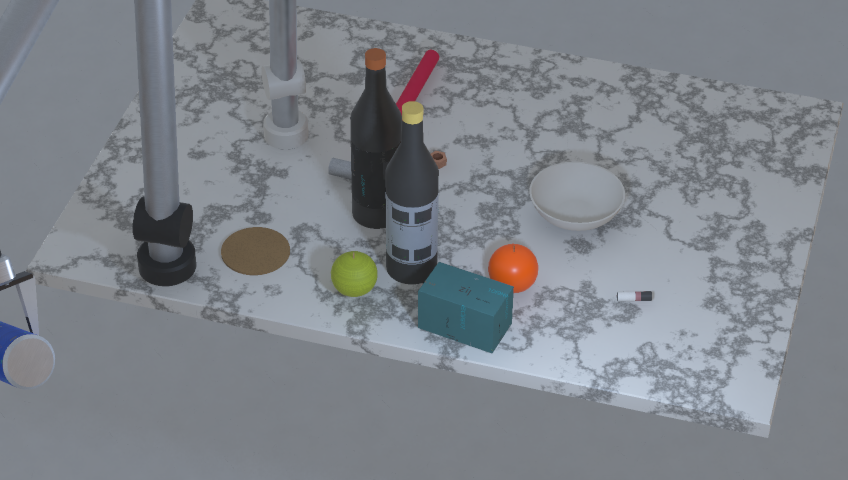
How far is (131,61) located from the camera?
16.660 feet

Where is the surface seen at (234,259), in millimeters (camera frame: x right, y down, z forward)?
(-282, 29, 3170)

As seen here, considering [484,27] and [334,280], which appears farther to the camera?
[484,27]

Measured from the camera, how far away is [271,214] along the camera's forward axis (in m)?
3.251

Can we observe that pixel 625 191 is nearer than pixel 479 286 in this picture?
No

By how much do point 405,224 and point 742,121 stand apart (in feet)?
2.208

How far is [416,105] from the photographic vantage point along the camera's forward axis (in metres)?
2.969

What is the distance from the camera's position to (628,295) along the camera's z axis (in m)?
3.105

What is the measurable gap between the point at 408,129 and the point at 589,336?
15.75 inches

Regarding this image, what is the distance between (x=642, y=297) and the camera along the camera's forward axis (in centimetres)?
310.6

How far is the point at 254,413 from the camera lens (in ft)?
13.876

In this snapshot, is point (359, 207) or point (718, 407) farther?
point (359, 207)

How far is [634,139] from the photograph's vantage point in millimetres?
3392

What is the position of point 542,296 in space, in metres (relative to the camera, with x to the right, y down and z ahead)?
(0.173, 0.083, 3.121)

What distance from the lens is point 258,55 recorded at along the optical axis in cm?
354.8

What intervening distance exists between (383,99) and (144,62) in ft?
1.213

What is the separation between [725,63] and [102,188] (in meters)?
2.195
